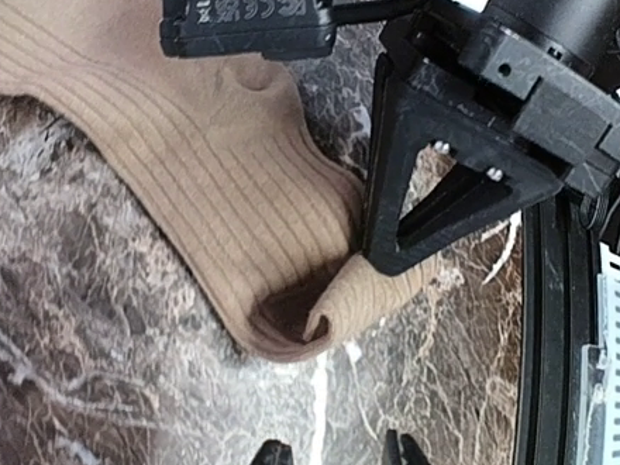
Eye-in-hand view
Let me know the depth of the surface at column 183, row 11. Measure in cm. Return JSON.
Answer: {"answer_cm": 12.6}
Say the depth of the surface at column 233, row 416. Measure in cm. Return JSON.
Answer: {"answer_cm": 16.1}
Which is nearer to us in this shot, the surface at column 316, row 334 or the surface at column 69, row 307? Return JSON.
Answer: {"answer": "surface at column 69, row 307"}
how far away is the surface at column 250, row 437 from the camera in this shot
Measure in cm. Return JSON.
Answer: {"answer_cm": 16.1}
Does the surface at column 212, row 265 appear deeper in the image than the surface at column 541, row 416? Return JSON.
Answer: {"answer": false}
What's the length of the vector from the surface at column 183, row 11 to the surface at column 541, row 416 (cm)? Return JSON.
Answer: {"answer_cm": 25.0}
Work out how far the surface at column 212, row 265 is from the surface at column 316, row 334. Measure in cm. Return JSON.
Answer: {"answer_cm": 4.4}
